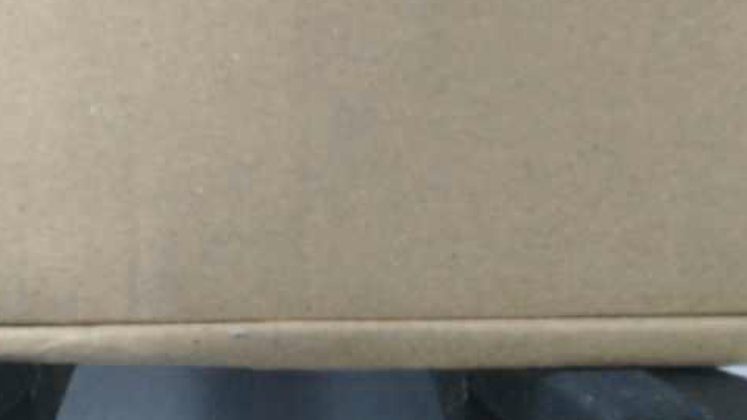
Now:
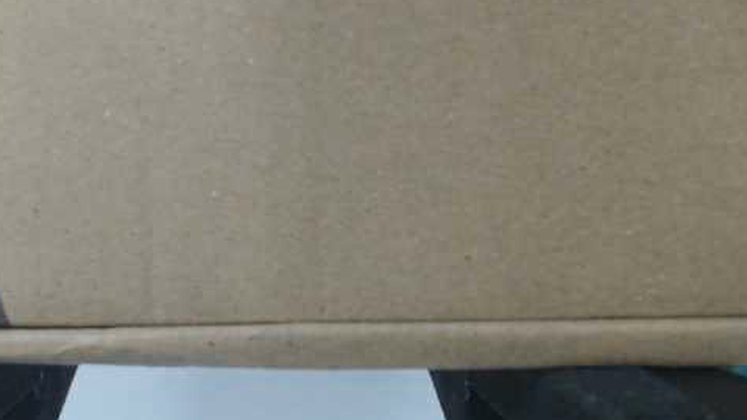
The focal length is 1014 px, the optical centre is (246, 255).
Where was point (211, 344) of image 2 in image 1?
moved
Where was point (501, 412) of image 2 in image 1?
on the gripper
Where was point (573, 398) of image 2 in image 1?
on the gripper
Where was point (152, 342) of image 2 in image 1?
moved
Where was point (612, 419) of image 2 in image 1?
on the gripper
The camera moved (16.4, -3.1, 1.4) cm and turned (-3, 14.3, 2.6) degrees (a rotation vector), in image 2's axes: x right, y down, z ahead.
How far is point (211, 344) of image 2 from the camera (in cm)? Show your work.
Match in image 1: it moved, so can't triangulate
Estimated depth ~ 9.7 cm
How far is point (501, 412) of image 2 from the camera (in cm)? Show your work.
Match in image 1: it moves with the camera, so can't triangulate
Estimated depth ~ 11.7 cm
